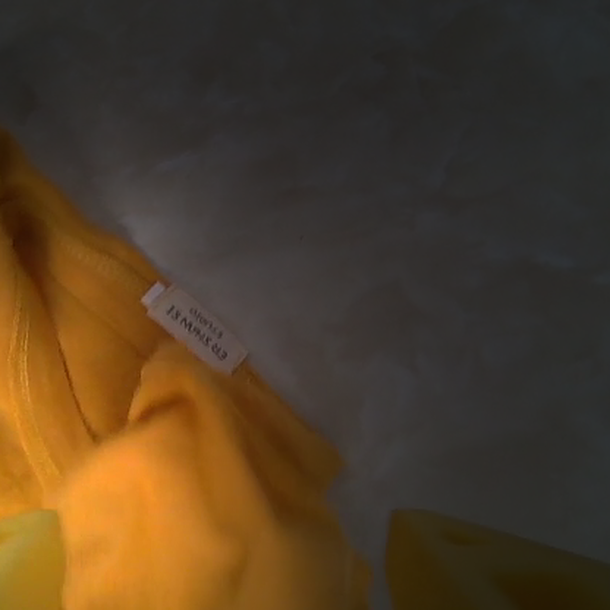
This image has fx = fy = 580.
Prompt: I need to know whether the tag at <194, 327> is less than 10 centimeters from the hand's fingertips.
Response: nope

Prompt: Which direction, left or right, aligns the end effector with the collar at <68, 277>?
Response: left

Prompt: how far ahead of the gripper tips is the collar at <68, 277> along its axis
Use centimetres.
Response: approximately 14.2 centimeters

